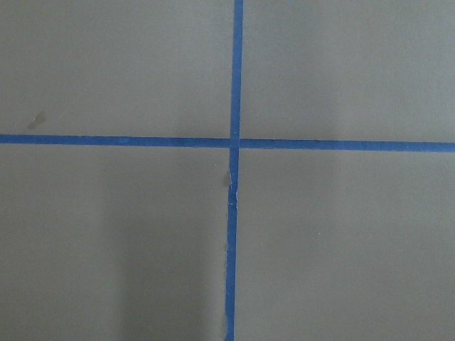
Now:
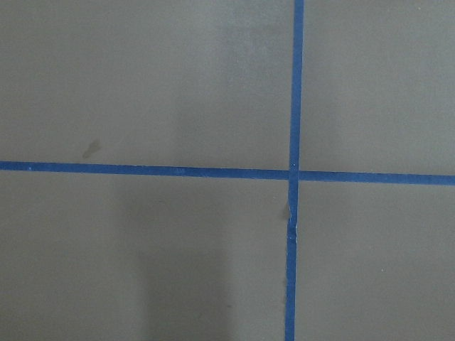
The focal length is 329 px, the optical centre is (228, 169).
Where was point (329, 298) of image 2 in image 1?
[268, 261]
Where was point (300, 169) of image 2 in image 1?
[240, 137]
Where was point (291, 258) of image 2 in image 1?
[231, 224]
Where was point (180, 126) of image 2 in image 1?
[123, 97]
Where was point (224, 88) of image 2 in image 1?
[166, 59]
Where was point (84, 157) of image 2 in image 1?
[29, 128]
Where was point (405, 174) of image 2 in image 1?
[341, 141]
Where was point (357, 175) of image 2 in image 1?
[295, 142]
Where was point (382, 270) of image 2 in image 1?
[319, 233]
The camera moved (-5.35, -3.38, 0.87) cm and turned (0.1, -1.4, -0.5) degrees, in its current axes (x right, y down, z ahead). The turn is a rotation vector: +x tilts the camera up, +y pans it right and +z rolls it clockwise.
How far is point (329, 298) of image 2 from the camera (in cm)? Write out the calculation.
Same point in image 1: (268, 261)
Lens distortion: small
Without the rotation = (268, 261) rotated by (-0.1, 1.4, 0.5) degrees = (275, 262)
Shift in x = 275 - 329 = -54 px
Pixels from centre = 275 - 228 = 47 px
Depth = (focal length · move right - pixels from centre · move ahead) / shift = (329 · (-5.35) - 47 · 0.87) / (-54) = (-1760.15 - 40.89) / (-54) = -1801.04 / (-54) = 33.4 cm
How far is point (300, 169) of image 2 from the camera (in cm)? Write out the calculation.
Same point in image 1: (240, 137)
Lens distortion: small
Without the rotation = (240, 137) rotated by (-0.1, 1.4, 0.5) degrees = (248, 138)
Shift in x = 248 - 300 = -52 px
Pixels from centre = 248 - 228 = 20 px
Depth = (focal length · move right - pixels from centre · move ahead) / shift = (329 · (-5.35) - 20 · 0.87) / (-52) = (-1760.15 - 17.4) / (-52) = -1777.55 / (-52) = 34.2 cm
